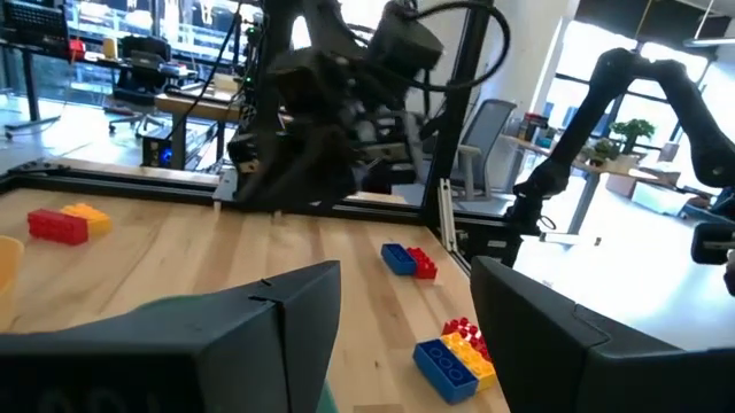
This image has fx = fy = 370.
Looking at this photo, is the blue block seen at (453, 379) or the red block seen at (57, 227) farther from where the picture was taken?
the red block

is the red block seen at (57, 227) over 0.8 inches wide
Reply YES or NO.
YES

